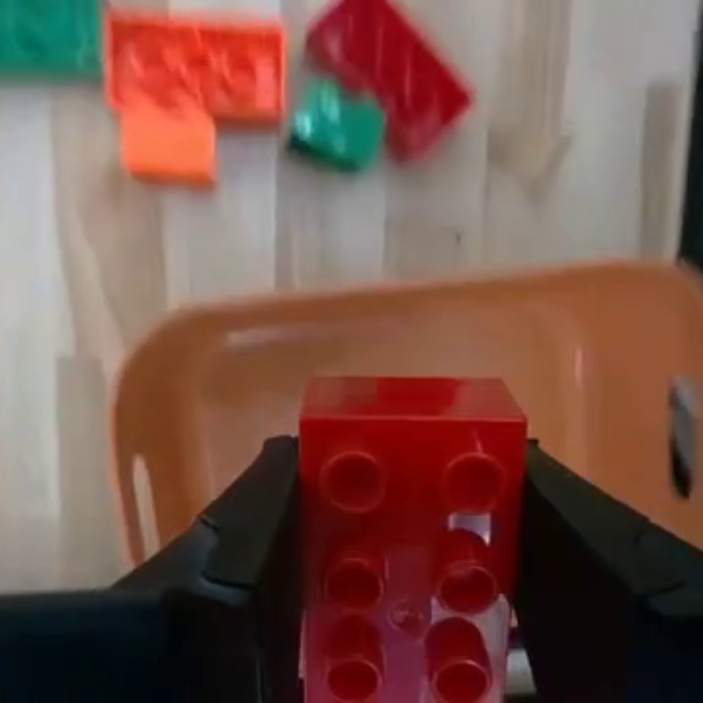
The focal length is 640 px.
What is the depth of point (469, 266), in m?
0.278
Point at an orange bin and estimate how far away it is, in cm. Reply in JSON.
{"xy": [594, 334], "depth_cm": 27.2}
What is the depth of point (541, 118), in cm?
27.4
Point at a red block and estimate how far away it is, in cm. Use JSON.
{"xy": [413, 442], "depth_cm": 8.5}
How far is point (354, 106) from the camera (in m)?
0.232
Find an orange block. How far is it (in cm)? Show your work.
Location: (165, 127)
Edge pixels: (122, 140), (214, 144)
Size in pixels = √((214 − 122)² + (144 − 140)²) = 92 px
Actual size ≈ 3.1 cm
Distance from the camera = focal length × actual size ÷ size in pixels = 640 × 3.1 ÷ 92 = 21.6 cm
